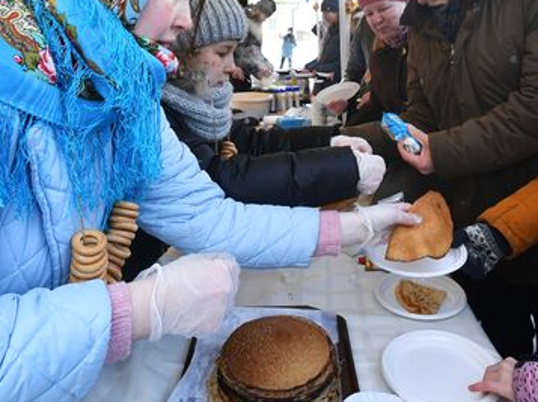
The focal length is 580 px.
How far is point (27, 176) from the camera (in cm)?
78.6
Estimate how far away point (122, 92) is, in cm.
86.1
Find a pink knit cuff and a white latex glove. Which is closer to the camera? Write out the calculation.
Pink knit cuff: at (119, 322), depth: about 79.4 cm
White latex glove: at (184, 295), depth: about 87.4 cm
Depths: 79.4 < 87.4
Answer: pink knit cuff
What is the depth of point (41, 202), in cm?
80.4
